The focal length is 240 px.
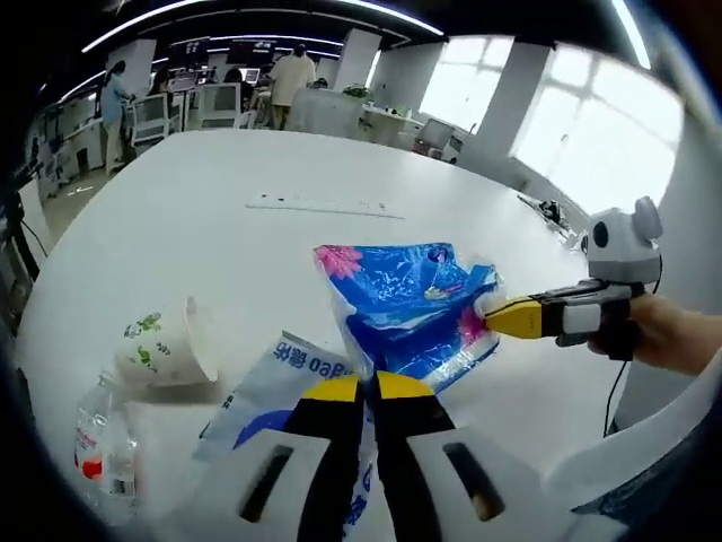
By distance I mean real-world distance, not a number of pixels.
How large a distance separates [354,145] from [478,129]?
103.48 inches

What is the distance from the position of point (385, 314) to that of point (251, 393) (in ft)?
0.45

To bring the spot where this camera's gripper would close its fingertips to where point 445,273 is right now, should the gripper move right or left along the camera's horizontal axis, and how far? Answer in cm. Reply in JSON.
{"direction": "right", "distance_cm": 5.7}

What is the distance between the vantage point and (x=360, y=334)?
0.12m

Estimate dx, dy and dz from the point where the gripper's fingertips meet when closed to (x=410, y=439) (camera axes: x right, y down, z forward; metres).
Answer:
(0.015, 0.001, -0.067)

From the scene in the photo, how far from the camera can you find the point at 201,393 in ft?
0.47

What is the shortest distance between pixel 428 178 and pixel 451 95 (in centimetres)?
350.3

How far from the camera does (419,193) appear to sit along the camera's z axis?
23.16 inches

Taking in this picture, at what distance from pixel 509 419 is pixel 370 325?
0.23 metres

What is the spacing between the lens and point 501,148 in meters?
2.23

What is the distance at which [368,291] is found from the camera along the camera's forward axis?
0.13 meters

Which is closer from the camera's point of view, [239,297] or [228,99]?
[239,297]

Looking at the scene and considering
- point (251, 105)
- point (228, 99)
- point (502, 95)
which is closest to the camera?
point (228, 99)

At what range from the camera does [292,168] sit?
1.644 ft

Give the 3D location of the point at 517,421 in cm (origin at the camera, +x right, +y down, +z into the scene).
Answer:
(17.3, 17.9, 19.5)

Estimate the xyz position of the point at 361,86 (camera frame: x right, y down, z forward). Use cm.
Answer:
(-11.7, -271.9, 281.0)

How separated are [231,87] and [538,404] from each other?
8.625 feet

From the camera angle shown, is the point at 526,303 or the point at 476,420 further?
the point at 476,420

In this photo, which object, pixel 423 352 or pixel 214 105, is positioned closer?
pixel 423 352

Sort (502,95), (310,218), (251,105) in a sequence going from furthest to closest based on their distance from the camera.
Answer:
(502,95) > (251,105) > (310,218)

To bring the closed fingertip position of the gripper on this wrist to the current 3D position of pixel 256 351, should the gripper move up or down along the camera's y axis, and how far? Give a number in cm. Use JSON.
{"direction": "down", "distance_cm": 2.6}

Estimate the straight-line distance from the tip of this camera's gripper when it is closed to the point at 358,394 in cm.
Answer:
3.0

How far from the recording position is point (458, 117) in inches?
113.49

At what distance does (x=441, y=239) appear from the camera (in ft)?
1.43

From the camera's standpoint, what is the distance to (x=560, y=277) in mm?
520

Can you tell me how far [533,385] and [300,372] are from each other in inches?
11.61

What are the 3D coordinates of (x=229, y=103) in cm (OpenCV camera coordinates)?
(-130.6, -154.0, 153.8)
